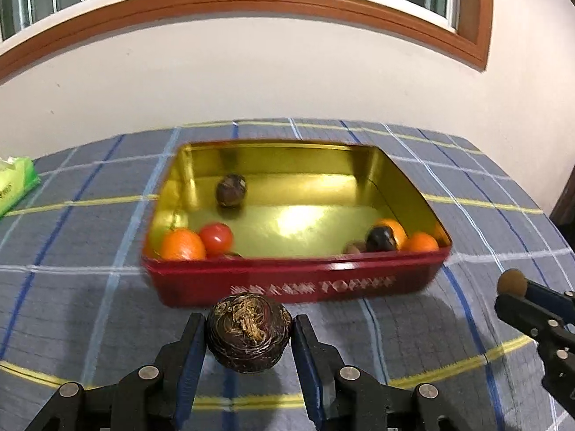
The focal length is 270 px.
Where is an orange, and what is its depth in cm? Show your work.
Location: (181, 243)
Endpoints: (161, 244), (203, 243)
Size in pixels = sqrt((203 - 161)^2 + (244 - 243)^2) = 42 px
Real size ≈ 3.0 cm
Depth = focal length * real size / size in pixels = 270 * 3.0 / 42 = 19.3 cm
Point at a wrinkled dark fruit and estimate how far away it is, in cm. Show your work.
Location: (247, 327)
Endpoints: (206, 328), (289, 338)
Size in pixels = sqrt((289 - 206)^2 + (338 - 328)^2) = 84 px
Real size ≈ 3.4 cm
Depth = focal length * real size / size in pixels = 270 * 3.4 / 84 = 10.9 cm
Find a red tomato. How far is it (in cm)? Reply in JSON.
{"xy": [218, 237], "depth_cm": 21.1}
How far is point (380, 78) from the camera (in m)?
0.510
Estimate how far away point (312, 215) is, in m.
0.268
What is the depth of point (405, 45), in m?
0.441
